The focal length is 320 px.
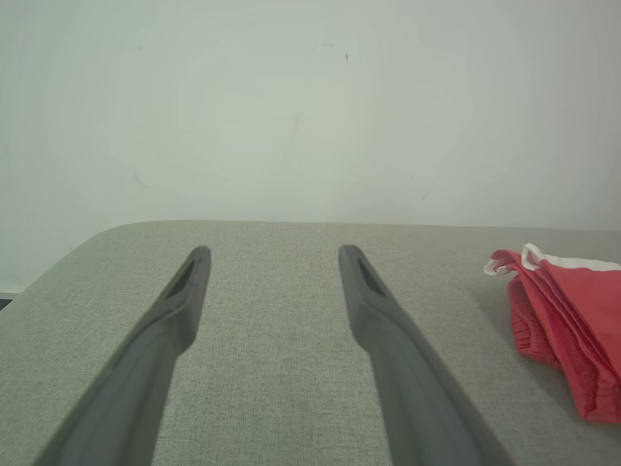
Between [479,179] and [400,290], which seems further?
[479,179]

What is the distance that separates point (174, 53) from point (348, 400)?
60.4 centimetres

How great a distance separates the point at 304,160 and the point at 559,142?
0.496 m

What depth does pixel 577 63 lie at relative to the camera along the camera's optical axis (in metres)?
0.601

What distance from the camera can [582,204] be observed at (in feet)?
2.336

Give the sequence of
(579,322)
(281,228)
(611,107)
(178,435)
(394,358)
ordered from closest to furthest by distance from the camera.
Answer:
(394,358), (178,435), (579,322), (281,228), (611,107)

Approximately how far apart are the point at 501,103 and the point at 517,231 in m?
0.256

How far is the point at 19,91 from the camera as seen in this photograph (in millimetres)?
532

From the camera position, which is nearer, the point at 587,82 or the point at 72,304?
the point at 72,304

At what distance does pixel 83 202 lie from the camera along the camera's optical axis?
0.623m

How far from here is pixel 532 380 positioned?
0.818 ft

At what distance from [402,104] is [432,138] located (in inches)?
3.53

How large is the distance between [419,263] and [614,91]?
57.6 centimetres

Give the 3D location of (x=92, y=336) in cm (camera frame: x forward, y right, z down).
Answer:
(25.5, -19.8, 9.4)

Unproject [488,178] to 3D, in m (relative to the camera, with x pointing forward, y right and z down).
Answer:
(0.674, 0.356, -0.108)

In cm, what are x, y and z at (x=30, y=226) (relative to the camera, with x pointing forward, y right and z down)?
(63.4, -64.2, -1.8)

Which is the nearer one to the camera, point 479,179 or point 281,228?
point 281,228

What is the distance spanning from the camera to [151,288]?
1.045ft

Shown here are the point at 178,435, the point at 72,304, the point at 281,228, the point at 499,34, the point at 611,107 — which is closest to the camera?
the point at 178,435

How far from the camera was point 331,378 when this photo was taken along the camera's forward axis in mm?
237

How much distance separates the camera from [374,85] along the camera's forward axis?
23.16 inches

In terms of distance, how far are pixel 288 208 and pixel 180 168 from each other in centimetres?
23.5

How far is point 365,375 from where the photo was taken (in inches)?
9.51
